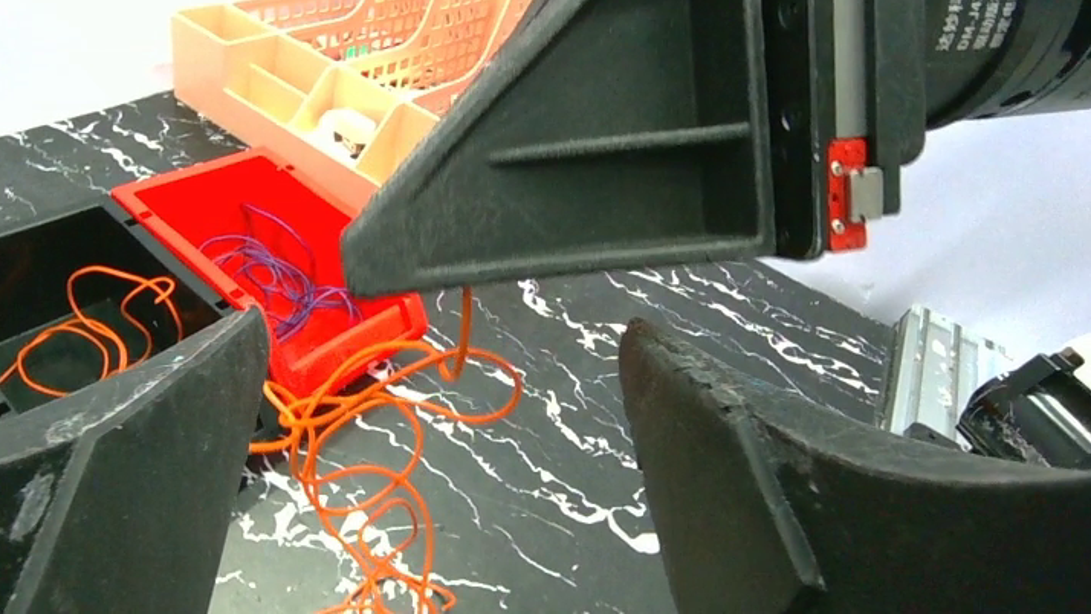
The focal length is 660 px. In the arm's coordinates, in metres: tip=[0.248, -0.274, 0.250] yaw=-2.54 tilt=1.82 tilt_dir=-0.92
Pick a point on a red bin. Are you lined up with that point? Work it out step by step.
Red bin: at (347, 347)
Where the gripper would land if it went straight down: (437, 332)
Error right in the image ~ -0.017 m
Error up in the image ~ 0.180 m (as if seen from straight overhead; perspective puts the point's pixel below the landing spot)
Image right, in the arm's axes = (cos(yaw), sin(yaw)) = (cos(-2.54), sin(-2.54)) = (-0.824, -0.566)
Image up, in the arm's axes = (-sin(yaw), cos(yaw)) = (0.566, -0.824)
Move = error right * image right + error up * image up = -0.017 * (-0.824, -0.566) + 0.180 * (0.566, -0.824) = (0.116, -0.139) m
Target = tip + move = (0.248, -0.274) + (0.116, -0.139) = (0.364, -0.413) m
Distance to move = sqrt(0.116**2 + (-0.139)**2) = 0.181 m
Lined up (within 0.02 m)? 0.181 >= 0.02, so no
